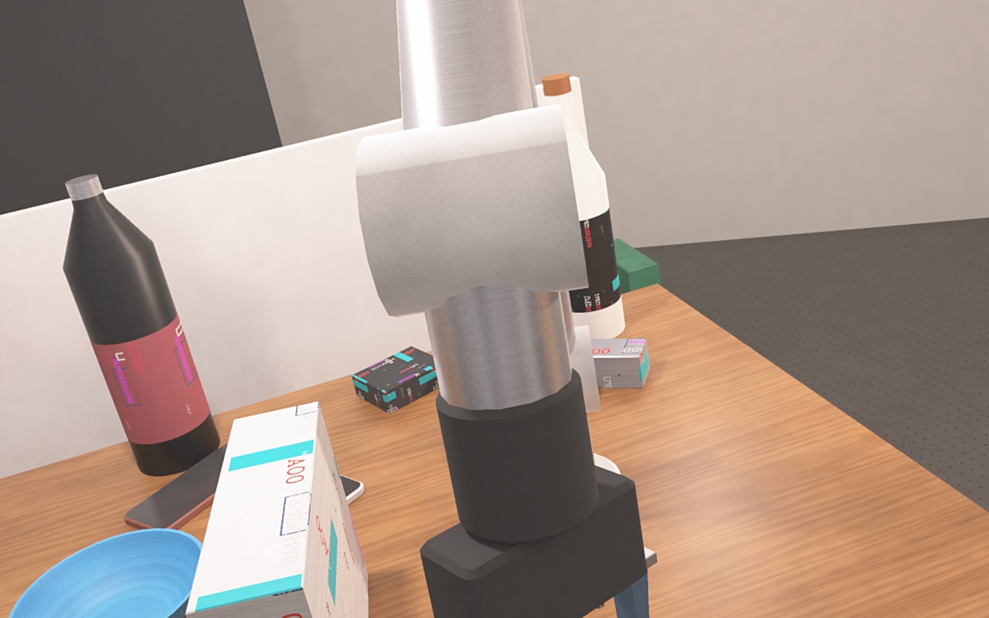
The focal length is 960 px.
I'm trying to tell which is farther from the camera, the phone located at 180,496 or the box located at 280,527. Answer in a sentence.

That's the phone.

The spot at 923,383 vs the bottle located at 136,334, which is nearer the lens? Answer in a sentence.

I'd say the bottle located at 136,334.

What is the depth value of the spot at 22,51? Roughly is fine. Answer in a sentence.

It's about 1.8 m away.

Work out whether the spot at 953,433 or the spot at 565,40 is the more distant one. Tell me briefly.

Probably the spot at 565,40.

